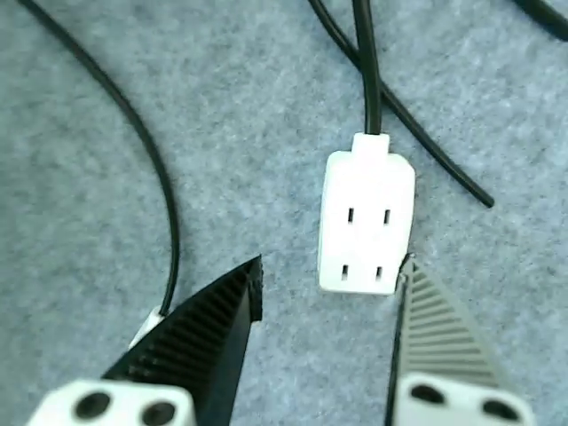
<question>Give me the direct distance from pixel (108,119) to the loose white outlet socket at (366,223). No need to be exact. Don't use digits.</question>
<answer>Ten centimetres</answer>
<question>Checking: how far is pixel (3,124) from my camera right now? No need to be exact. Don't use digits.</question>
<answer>Fourteen centimetres</answer>
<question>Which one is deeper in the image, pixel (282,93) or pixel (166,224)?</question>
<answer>Pixel (166,224)</answer>
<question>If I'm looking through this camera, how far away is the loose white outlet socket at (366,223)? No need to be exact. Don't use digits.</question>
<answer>Thirteen centimetres</answer>
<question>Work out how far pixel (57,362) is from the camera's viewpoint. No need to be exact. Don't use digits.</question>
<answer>Nineteen centimetres</answer>
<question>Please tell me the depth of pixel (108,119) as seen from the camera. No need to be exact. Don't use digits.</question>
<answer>Fourteen centimetres</answer>
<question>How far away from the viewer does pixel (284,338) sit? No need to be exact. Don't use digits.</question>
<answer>Eighteen centimetres</answer>
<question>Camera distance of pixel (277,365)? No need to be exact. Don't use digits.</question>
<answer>Nineteen centimetres</answer>
